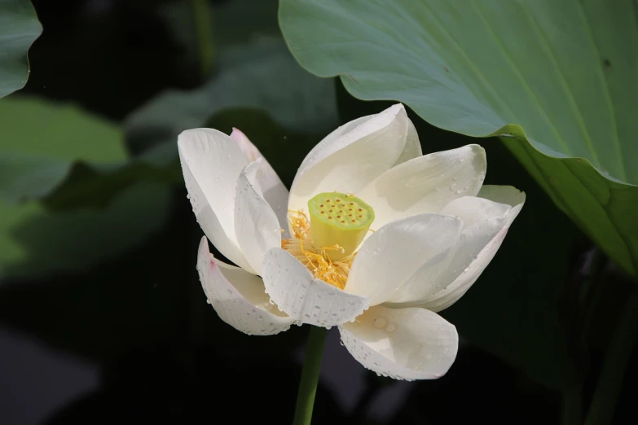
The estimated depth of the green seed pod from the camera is 51.4 centimetres.
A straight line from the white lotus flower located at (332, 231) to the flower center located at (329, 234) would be 0.4 centimetres long.
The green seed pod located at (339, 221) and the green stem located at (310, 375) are 7.8 centimetres apart.
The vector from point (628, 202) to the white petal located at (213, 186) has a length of 22.2 centimetres.
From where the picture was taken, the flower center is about 52.0 centimetres away.
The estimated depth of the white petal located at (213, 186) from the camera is 51.2 centimetres.
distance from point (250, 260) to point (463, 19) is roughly 23.6 centimetres
